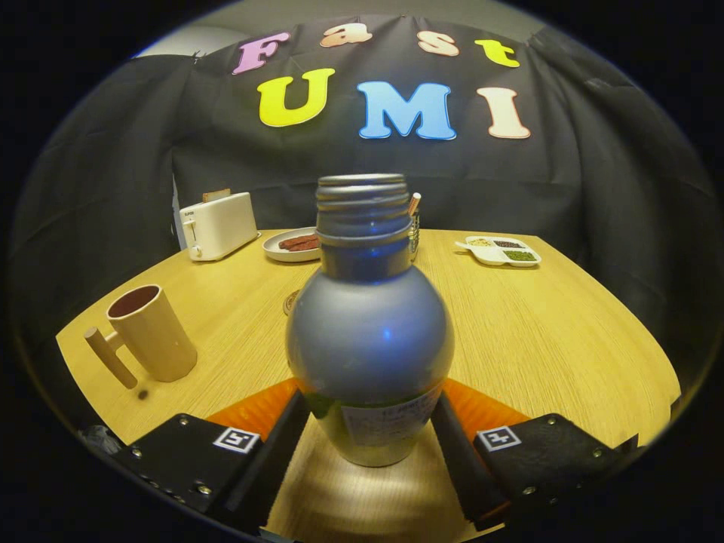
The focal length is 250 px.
Please tell me the depth of the silvery-blue bottle at column 369, row 339 as seen from the camera. No need to be exact.
Around 7 cm.
Pick the nearer of the wooden table at column 546, row 339 and the spot at column 282, row 439.
The spot at column 282, row 439 is in front.
From where the camera sits, does the white toaster at column 218, row 224 lie nearer than the spot at column 234, row 300?
No
Where along the depth axis is the spot at column 400, row 210, counting from the camera? No need to be exact.
It's roughly 8 cm from the lens.
What's the camera's distance to the spot at column 486, row 370? No need to be exact.
Approximately 21 cm.
closer to camera: the spot at column 548, row 209 or the spot at column 389, row 403?
I'd say the spot at column 389, row 403.
In this picture, how far from the camera is the spot at column 474, row 294? No need to be exact.
35 cm.
